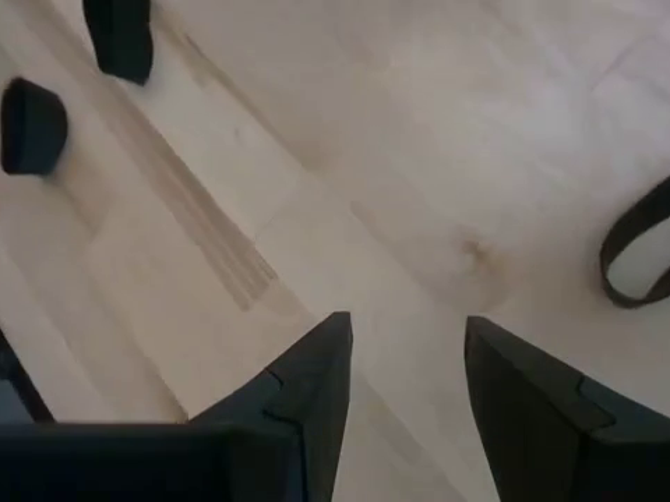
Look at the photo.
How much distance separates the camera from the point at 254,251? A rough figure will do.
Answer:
9 inches
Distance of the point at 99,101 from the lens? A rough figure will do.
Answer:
10 inches
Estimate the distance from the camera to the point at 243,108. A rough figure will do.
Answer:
9 inches
